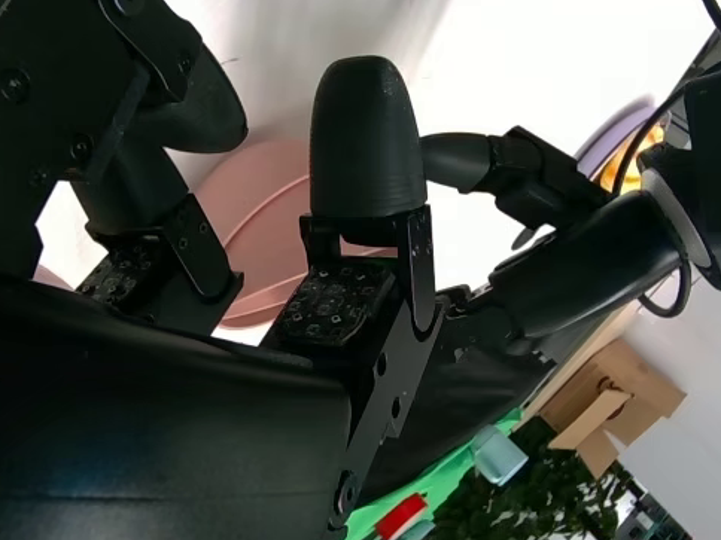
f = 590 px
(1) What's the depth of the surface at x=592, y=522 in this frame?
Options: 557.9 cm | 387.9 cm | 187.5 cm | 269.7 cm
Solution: 387.9 cm
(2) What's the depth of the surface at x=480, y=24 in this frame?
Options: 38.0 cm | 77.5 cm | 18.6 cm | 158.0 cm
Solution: 38.0 cm
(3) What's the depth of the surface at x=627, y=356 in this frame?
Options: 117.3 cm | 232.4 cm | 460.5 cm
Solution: 232.4 cm
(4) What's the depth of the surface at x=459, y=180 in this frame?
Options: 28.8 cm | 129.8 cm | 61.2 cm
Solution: 28.8 cm
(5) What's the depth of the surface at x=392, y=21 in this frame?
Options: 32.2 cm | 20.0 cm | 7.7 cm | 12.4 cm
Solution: 32.2 cm
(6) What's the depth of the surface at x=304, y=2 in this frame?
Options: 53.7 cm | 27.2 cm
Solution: 27.2 cm
